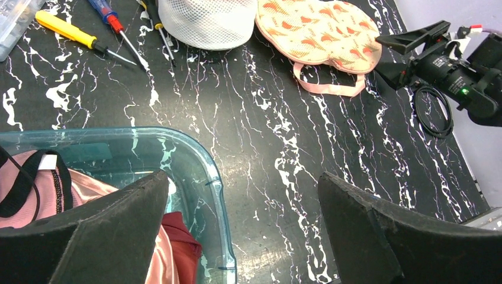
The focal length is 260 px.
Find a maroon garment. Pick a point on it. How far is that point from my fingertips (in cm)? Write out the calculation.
Where the fingertips would meet: pixel (242, 175), depth ≈ 14.9 cm
Maroon garment: pixel (187, 248), depth ≈ 32.3 cm
Ahead = object depth − fingertip depth = 32.3 − 14.9 = 17.4 cm
Right of the fingertips ≈ -7.2 cm
Down from the fingertips ≈ 11.4 cm
Straight-line distance = √(ahead² + right² + down²) = √(17.4² + (-7.2)² + 11.4²) = 22.0 cm
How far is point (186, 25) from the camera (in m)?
0.390
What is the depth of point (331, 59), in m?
0.519
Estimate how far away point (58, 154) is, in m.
0.262
